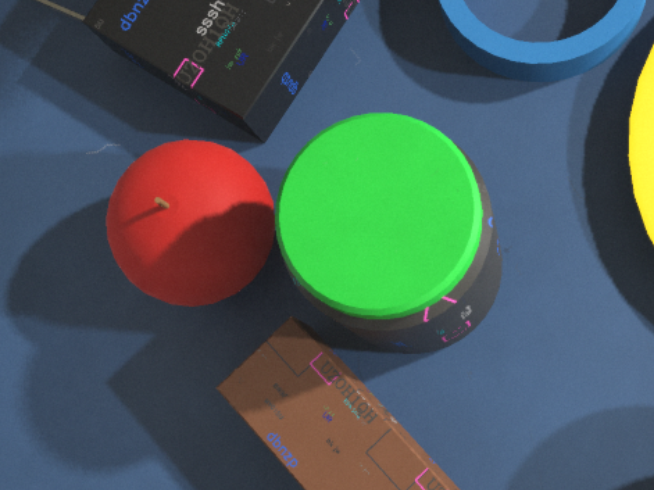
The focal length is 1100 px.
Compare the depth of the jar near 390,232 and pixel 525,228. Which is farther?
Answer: Pixel 525,228.
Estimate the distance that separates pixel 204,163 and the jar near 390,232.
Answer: 4.3 inches.
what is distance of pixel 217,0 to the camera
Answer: 19.2 inches.
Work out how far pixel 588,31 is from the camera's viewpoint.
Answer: 18.4 inches.
